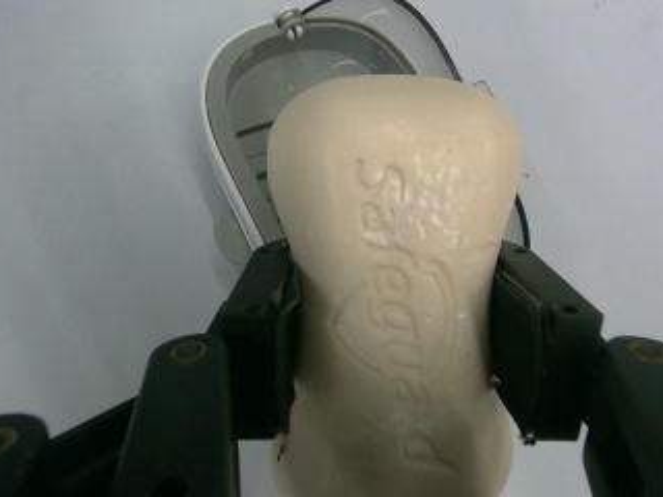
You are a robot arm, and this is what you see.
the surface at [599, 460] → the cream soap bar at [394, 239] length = 4.6 centimeters
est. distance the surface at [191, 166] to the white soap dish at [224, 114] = 5.7 centimeters
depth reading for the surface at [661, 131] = 21.9 centimeters
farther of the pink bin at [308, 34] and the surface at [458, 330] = not in the image
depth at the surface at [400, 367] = 8.0 centimeters
